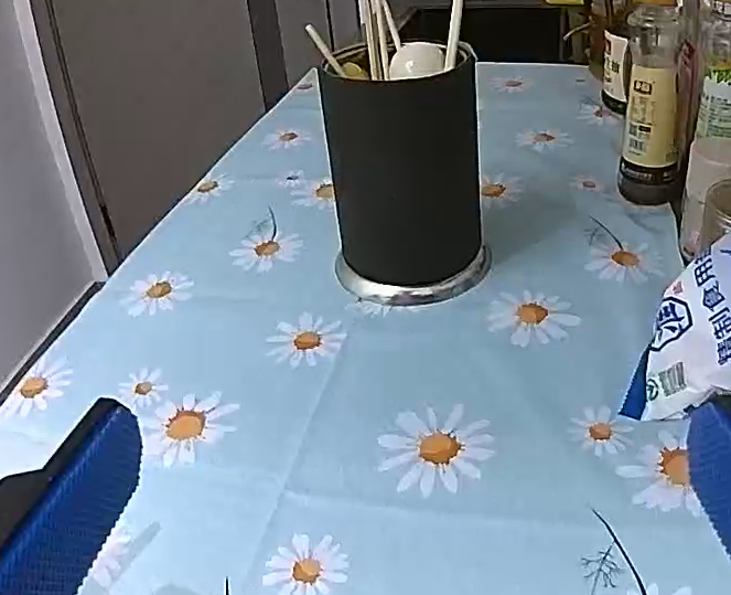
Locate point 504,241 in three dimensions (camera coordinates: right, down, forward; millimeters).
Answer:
(111, -44, 533)

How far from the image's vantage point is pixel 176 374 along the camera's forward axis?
17.64 inches

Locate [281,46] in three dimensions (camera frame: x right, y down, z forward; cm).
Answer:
(-20.2, -57.9, 149.8)

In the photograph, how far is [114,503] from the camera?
106 mm

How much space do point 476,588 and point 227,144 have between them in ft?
5.10

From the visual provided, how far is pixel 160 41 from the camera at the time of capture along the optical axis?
5.126 ft

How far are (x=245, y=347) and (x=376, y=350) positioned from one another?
92 millimetres

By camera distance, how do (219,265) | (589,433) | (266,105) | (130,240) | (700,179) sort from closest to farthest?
(589,433) → (700,179) → (219,265) → (266,105) → (130,240)

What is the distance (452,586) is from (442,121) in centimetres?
27.6

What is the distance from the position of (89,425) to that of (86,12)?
1776 millimetres

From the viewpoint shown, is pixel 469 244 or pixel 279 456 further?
pixel 469 244

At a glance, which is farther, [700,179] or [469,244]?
[469,244]

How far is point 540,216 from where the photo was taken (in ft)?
1.83

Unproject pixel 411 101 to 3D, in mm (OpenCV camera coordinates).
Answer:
(28, -120, 403)

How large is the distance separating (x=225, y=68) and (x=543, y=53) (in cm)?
77.4

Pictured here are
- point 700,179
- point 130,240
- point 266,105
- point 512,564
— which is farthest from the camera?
point 130,240

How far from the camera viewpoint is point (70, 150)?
1814mm

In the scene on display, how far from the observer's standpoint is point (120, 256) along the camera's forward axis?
2.04 meters

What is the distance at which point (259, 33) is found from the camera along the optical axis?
149.1cm

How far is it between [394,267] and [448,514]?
0.649ft

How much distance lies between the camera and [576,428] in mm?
367

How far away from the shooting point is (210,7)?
1.48 metres
